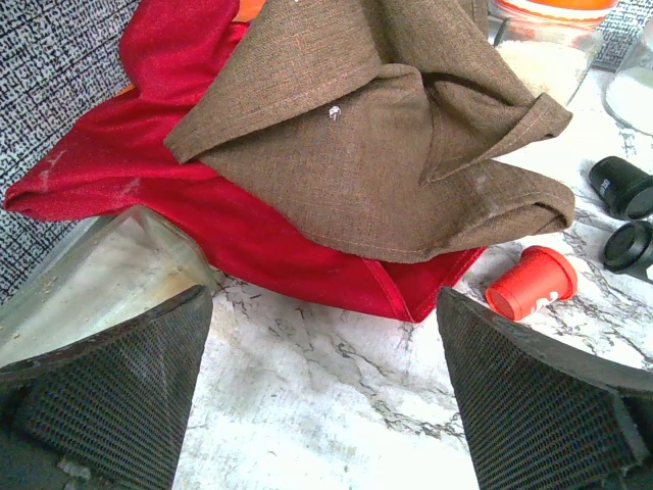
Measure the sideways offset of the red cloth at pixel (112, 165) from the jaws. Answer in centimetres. 13 cm left
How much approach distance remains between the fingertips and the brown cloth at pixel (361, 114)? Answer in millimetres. 132 mm
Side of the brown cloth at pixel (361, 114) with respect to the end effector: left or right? right
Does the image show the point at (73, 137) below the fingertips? no
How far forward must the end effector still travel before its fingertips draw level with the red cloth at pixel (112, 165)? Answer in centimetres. 12 cm
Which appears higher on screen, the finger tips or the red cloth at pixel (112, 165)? the red cloth at pixel (112, 165)
